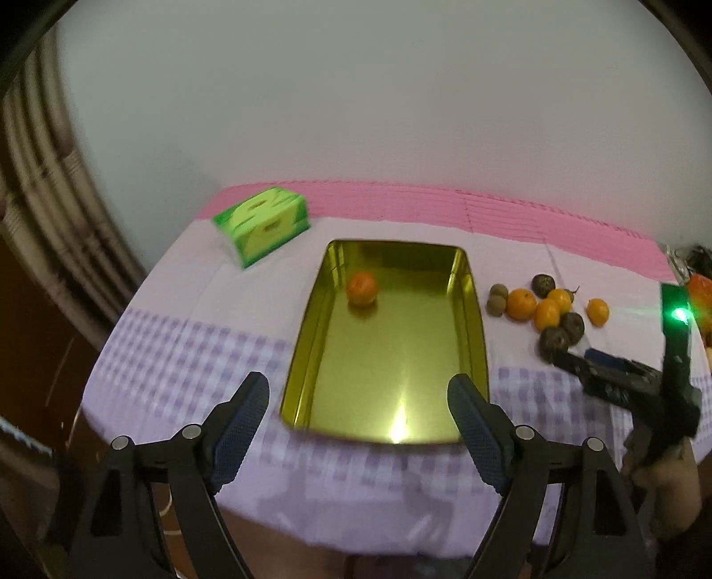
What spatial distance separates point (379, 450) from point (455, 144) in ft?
1.68

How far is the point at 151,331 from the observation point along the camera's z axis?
321mm

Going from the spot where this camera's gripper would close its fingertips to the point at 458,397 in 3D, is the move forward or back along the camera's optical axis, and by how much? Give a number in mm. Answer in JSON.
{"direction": "back", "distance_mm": 30}

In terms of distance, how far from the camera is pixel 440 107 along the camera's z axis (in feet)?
1.26

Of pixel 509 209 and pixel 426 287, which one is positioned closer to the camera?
pixel 426 287

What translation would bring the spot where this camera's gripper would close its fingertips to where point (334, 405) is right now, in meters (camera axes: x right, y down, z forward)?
(-0.022, 0.067, 0.125)

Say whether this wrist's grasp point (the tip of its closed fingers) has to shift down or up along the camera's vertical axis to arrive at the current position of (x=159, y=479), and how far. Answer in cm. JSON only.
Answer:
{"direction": "down", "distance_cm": 2.0}

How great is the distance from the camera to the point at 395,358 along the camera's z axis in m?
0.28

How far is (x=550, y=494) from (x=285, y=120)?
27.82 inches

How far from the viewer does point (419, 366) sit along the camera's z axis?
0.28m

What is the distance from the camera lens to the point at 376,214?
0.46m

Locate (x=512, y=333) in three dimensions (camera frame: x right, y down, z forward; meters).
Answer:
(0.189, 0.039, 0.293)

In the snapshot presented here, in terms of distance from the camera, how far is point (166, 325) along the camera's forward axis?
1.074ft

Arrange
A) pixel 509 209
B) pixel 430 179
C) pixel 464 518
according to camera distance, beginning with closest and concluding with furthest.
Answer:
pixel 464 518, pixel 509 209, pixel 430 179

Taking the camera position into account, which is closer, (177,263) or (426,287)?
(426,287)

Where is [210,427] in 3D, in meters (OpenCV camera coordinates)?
(-0.047, 0.040, 0.072)

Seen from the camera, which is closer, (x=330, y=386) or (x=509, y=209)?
(x=330, y=386)

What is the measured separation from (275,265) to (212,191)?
0.42 meters

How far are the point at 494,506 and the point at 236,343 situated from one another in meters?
0.33

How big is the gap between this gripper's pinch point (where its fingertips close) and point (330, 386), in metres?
0.15

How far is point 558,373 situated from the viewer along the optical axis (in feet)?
0.83

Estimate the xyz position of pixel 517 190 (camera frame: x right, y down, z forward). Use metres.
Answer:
(0.338, -0.236, 0.473)

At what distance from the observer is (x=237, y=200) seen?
0.54m

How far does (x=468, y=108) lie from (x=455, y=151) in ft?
0.32

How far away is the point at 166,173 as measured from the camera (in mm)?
569

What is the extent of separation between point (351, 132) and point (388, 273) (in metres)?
0.31

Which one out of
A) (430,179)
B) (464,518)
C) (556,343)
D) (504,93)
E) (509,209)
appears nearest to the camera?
(464,518)
